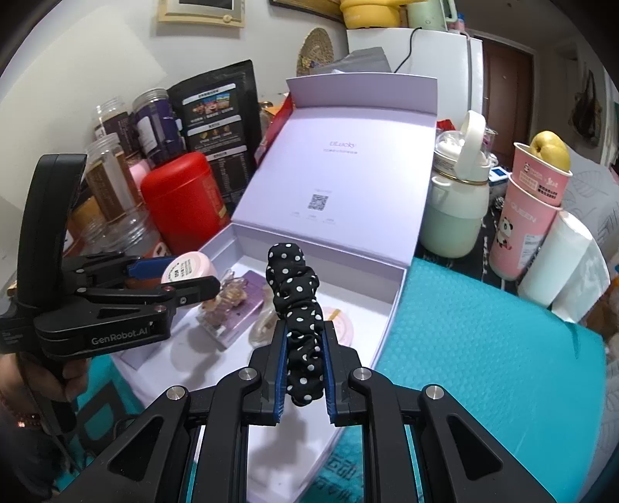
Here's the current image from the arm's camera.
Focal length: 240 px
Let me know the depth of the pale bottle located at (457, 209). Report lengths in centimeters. Looks like 22.9 cm.
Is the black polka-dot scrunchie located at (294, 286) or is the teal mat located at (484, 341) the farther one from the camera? Farther: the teal mat
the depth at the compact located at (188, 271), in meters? About 0.175 m from the camera.
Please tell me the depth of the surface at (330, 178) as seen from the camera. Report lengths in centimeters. Approximately 25.8 cm.
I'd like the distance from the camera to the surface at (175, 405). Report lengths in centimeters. It's roughly 5.8 cm from the lens.
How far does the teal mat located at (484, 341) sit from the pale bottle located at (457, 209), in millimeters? Around 149 mm, point to point.
